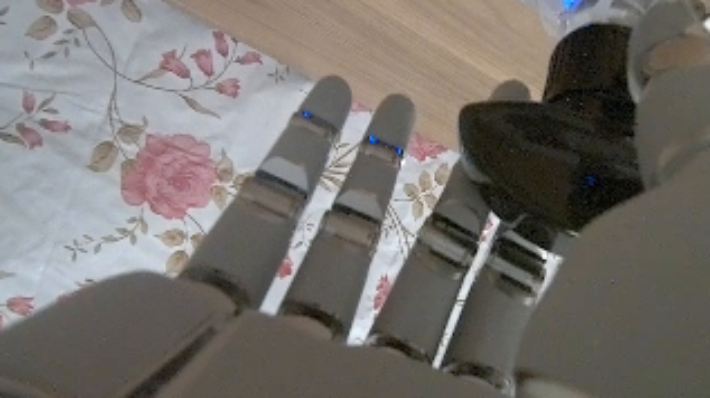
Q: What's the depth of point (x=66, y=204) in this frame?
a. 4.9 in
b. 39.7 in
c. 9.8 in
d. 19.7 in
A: d
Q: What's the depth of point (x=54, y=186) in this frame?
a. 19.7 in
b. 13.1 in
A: a
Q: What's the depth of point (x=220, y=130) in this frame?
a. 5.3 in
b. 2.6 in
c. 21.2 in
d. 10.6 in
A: c
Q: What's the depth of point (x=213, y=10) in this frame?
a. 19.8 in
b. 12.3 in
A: a
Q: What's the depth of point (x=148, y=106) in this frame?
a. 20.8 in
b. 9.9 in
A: a
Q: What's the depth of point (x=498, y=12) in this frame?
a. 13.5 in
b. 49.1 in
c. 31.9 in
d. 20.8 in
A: a
